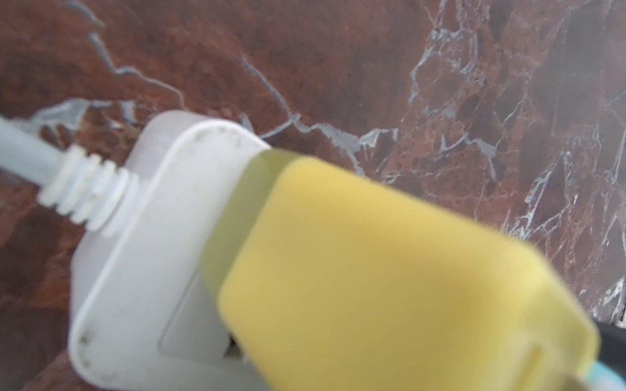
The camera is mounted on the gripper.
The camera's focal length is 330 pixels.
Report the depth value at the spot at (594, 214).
Seen from the camera, the spot at (594, 214) lies at a depth of 26.3 cm.
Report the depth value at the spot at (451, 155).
Seen from the camera, the spot at (451, 155) lies at a depth of 14.7 cm.
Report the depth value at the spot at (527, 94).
Seen from the camera, the spot at (527, 94) lies at a depth of 17.2 cm.
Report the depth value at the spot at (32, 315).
Seen from the camera, the spot at (32, 315) lies at a depth of 7.2 cm.
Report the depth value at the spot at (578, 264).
Seen from the camera, the spot at (578, 264) lies at a depth of 26.8 cm.
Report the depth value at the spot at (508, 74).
Seen from the camera, the spot at (508, 74) lies at a depth of 15.8 cm.
